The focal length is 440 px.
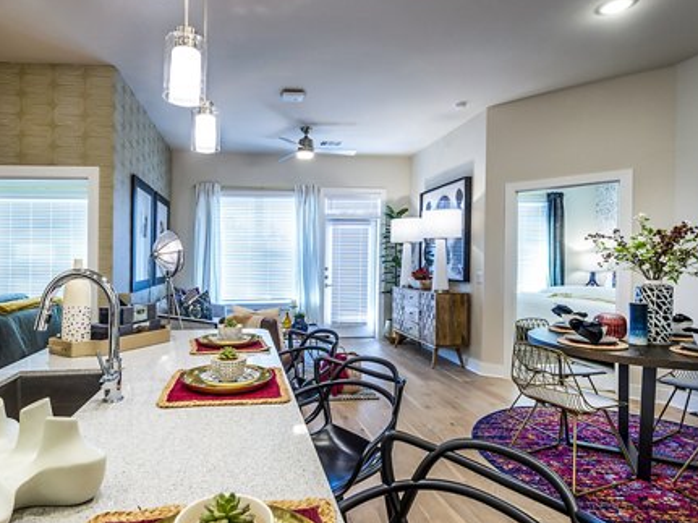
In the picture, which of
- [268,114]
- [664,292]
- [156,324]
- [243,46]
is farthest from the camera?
[268,114]

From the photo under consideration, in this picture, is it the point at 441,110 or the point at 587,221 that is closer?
the point at 441,110

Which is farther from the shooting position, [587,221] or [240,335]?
[587,221]

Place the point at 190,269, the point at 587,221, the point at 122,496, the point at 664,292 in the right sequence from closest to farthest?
the point at 122,496 < the point at 664,292 < the point at 190,269 < the point at 587,221

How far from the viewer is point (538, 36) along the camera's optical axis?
10.8 feet

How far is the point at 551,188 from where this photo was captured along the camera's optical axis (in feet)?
14.9

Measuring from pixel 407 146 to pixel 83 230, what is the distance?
4608 millimetres

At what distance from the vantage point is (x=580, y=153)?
4.36 meters

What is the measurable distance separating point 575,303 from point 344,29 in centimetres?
504

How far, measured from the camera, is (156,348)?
192 cm

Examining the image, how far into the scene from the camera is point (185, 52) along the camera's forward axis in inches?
58.7

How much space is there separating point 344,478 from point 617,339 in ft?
6.90

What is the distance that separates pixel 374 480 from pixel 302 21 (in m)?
2.83

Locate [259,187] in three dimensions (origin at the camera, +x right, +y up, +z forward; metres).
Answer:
(-1.34, 1.09, 6.48)

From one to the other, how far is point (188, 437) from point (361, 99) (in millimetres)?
3958

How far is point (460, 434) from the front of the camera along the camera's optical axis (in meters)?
3.20

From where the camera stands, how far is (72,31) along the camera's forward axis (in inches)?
111

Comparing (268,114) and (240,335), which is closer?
(240,335)

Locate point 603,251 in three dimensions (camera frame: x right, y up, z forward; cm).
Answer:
(157, 5, 299)

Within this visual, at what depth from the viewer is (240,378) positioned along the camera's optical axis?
1416mm

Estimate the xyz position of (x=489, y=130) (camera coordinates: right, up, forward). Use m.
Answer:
(1.39, 1.32, 4.76)

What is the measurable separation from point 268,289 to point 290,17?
429cm

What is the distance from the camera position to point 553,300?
21.8 feet
